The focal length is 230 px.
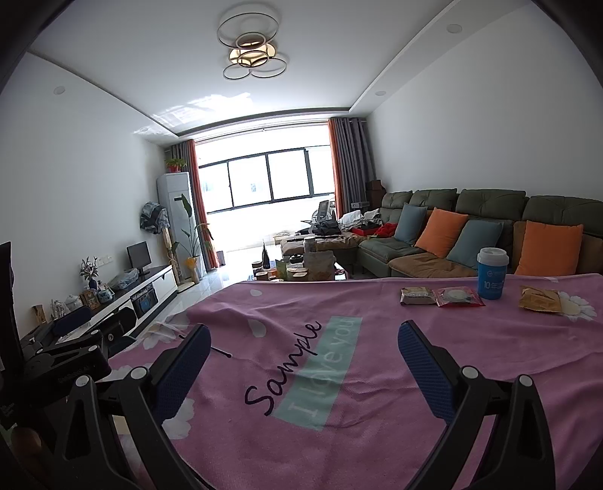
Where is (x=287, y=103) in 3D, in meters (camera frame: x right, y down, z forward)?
(-0.226, -2.231, 2.722)

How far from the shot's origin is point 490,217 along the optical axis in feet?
3.852

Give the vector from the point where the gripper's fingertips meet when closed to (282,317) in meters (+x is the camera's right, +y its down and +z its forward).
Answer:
(-0.033, 0.048, 0.211)

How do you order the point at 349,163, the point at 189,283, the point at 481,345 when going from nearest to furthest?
the point at 481,345
the point at 189,283
the point at 349,163

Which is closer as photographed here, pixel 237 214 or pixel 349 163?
pixel 349 163

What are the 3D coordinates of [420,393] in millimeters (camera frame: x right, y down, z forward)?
(104, 116, 162)

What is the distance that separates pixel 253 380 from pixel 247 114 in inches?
141.73

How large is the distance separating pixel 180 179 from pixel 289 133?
207.2 centimetres

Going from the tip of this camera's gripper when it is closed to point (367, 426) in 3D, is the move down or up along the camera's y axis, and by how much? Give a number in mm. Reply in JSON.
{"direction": "down", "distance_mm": 92}

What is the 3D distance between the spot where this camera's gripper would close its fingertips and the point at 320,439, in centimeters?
9.9

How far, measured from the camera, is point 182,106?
2075 mm

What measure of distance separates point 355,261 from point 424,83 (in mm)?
2177

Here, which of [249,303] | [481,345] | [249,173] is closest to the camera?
[481,345]

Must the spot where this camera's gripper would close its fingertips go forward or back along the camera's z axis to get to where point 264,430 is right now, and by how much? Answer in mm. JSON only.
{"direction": "forward", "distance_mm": 21}

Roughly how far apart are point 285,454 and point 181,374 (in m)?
0.115

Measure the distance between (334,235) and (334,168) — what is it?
141.3 cm

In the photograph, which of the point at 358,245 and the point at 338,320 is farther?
the point at 358,245

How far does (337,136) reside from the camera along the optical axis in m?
3.347

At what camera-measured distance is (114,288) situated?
170.1 centimetres

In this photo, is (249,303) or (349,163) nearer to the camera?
(249,303)

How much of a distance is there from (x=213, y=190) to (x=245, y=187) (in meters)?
0.620

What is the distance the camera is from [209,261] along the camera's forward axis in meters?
3.605

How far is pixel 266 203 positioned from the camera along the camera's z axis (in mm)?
4109

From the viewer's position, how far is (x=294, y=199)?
4.108 meters

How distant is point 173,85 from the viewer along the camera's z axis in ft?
5.045

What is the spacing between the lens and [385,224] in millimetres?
2575

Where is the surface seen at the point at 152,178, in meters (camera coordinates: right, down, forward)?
(-2.295, -1.261, 2.797)
